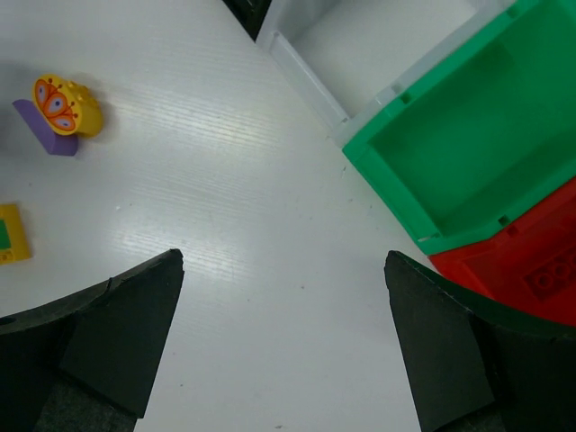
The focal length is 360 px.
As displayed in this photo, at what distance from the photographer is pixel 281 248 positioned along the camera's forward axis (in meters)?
0.356

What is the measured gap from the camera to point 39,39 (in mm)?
369

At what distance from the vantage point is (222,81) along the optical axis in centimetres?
34.8

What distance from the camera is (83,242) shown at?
1.265ft

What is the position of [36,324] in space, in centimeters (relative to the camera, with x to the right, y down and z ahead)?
(-5.4, 2.3, 7.3)

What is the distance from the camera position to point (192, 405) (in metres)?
0.388

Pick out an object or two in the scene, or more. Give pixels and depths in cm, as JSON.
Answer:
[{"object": "white bin", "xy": [378, 36], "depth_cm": 32.3}, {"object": "green bin", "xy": [459, 153], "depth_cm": 32.3}, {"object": "red bin", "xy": [531, 261], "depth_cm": 31.2}]

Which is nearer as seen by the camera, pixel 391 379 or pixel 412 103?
pixel 412 103

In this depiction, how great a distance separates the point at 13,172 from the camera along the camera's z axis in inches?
15.31

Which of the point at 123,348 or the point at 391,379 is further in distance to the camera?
the point at 391,379

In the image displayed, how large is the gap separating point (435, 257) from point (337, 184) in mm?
111

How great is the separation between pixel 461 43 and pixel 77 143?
37.2 centimetres

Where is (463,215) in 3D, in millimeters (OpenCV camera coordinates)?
(144, 1, 303)

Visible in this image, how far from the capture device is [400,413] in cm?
35.6

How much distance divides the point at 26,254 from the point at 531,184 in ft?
1.639

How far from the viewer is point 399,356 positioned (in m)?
0.351

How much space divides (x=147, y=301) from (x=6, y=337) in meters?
0.055

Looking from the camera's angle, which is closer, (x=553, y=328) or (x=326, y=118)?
(x=553, y=328)
